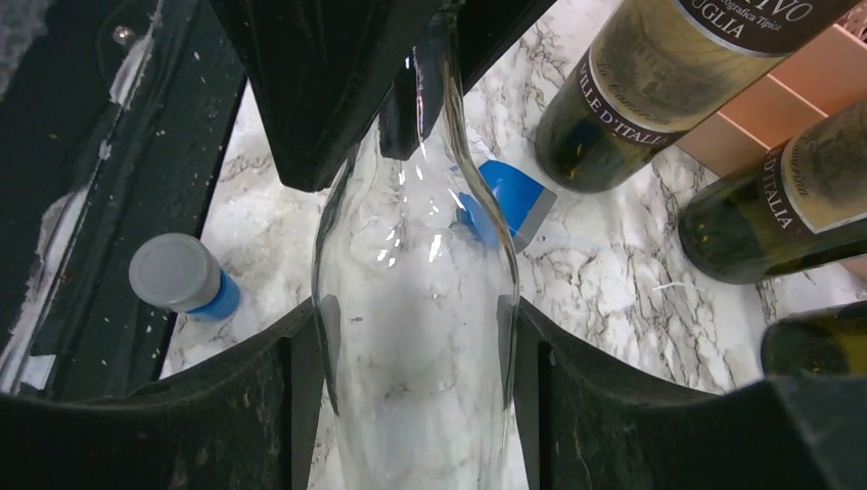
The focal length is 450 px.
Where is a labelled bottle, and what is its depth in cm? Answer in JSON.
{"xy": [775, 219], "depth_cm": 24.2}
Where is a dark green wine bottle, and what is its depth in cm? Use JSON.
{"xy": [814, 344], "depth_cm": 26.5}
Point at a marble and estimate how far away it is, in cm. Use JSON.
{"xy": [612, 281], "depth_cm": 29.4}
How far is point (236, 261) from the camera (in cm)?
25.4
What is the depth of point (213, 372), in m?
0.083
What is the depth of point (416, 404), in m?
0.114
